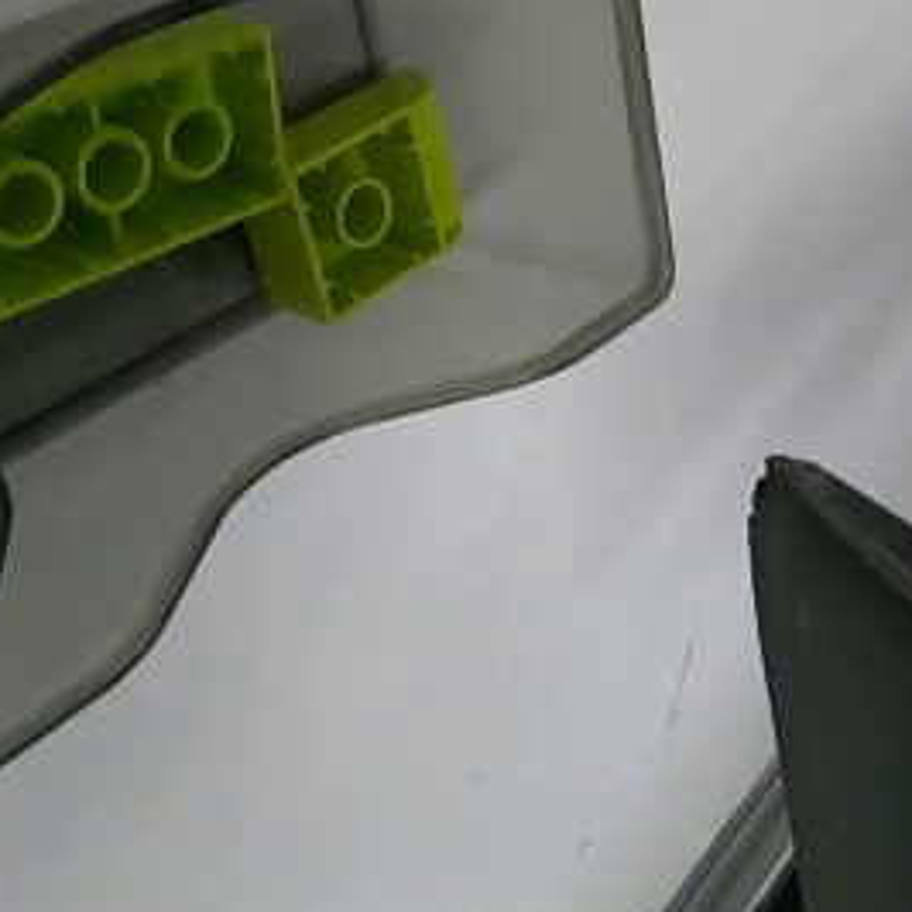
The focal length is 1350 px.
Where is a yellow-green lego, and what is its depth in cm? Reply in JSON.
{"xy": [365, 214], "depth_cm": 25.9}
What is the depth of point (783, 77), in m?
0.381
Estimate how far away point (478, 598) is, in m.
0.337
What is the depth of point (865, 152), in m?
0.421
